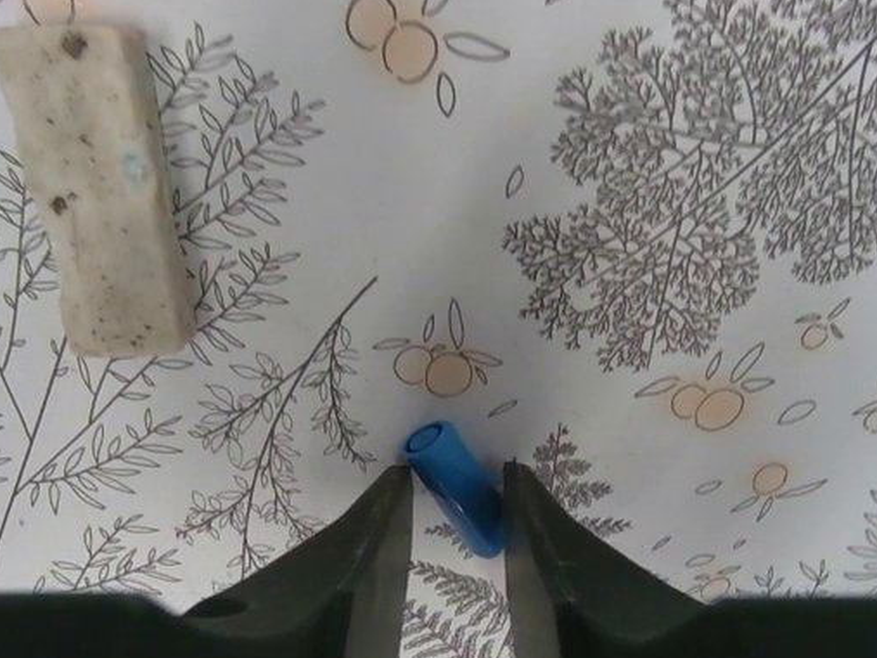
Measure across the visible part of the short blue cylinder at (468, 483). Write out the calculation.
True size ≈ 1.3 cm
Edge pixels: (442, 502), (488, 469)
Size in the image = √((488 - 442)² + (502 - 469)²) = 57 px
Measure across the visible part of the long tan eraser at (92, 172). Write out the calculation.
True size ≈ 2.2 cm
Edge pixels: (29, 190), (164, 152)
Size in the image = √((164 - 29)² + (190 - 152)²) = 140 px
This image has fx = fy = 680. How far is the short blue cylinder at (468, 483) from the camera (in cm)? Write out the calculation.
Distance from the camera = focal length × true size / size in the image = 680 × 1.3 / 57 = 15.5 cm
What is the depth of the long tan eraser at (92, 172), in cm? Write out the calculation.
Distance from the camera = focal length × true size / size in the image = 680 × 2.2 / 140 = 10.7 cm
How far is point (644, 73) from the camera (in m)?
0.118
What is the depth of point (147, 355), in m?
0.124
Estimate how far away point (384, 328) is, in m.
0.136
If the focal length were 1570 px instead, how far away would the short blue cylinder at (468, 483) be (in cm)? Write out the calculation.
Distance from the camera = focal length × true size / size in the image = 1570 × 1.3 / 57 = 35.8 cm
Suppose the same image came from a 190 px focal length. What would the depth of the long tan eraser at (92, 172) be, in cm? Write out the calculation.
Distance from the camera = focal length × true size / size in the image = 190 × 2.2 / 140 = 3.0 cm
